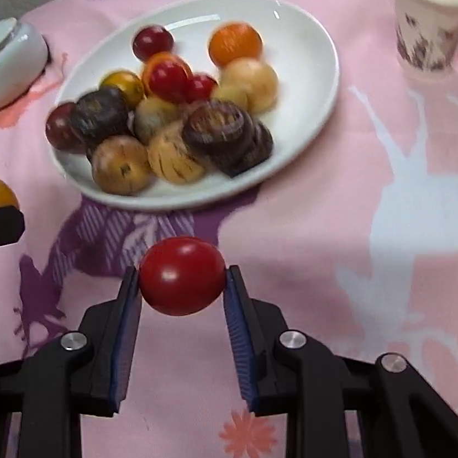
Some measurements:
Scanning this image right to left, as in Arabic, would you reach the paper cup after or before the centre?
Before.
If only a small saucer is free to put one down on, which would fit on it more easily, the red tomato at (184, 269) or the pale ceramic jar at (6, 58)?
The red tomato.
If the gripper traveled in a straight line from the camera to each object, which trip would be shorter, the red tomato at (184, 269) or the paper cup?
The red tomato.
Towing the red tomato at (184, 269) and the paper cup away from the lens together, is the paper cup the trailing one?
No.
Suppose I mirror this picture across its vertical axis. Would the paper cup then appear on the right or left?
Left.
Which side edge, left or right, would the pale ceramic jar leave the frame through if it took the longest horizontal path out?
Right.
